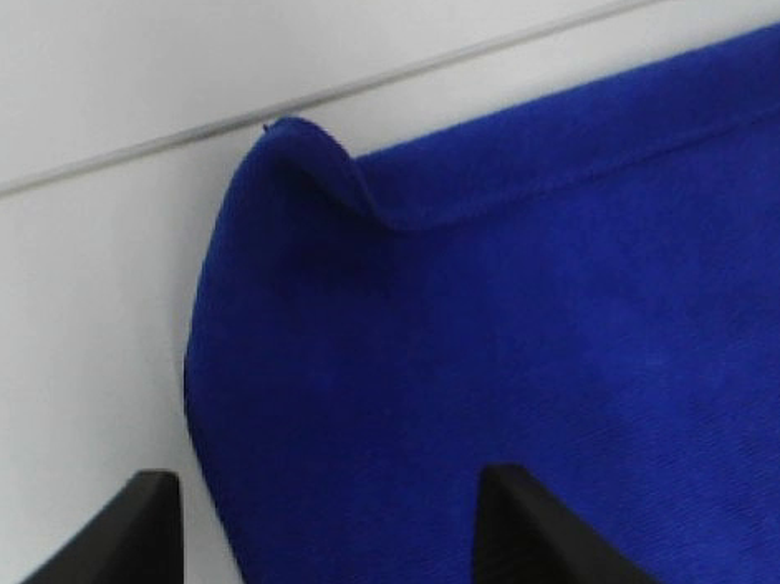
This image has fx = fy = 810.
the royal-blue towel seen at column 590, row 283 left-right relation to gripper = right
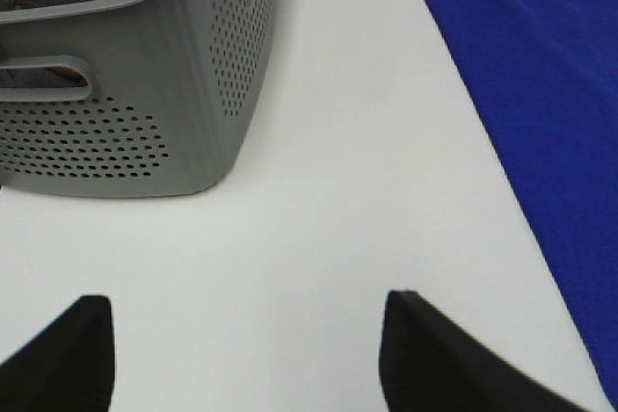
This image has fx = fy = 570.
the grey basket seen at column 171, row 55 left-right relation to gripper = left
